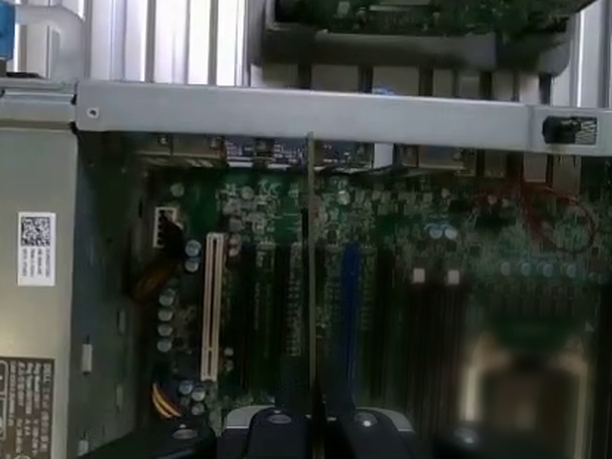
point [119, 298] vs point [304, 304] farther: point [304, 304]
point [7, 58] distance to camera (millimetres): 198
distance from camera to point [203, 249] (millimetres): 349
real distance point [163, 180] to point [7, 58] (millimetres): 152
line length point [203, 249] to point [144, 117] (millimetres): 163
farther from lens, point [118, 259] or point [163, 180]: point [163, 180]
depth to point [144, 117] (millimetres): 195
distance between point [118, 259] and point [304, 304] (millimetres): 122
